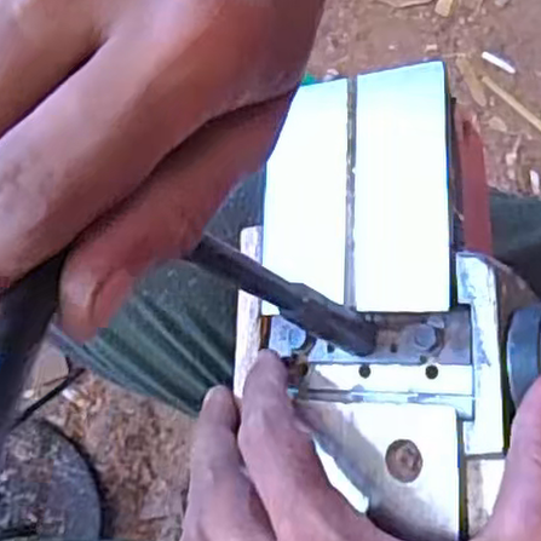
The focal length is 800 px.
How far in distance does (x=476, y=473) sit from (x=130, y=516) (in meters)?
0.47

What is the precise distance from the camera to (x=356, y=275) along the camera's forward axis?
0.29m

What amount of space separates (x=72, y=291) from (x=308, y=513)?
4.88 inches

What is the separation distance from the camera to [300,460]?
25.6 centimetres

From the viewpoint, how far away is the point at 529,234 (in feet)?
1.29

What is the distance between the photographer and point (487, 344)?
0.27m

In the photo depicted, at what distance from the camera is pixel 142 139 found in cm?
13.9

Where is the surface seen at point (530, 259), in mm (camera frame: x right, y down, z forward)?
(126, -7, 389)

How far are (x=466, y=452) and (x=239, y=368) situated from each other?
0.315ft

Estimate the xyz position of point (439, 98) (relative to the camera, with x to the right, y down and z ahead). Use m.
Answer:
(0.062, -0.063, 0.286)

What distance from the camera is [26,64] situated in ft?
0.45

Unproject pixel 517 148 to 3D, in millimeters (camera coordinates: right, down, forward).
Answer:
(253, -127, 807)

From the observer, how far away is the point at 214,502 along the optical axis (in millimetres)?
272

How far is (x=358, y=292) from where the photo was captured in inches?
11.47

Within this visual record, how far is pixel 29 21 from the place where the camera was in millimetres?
135
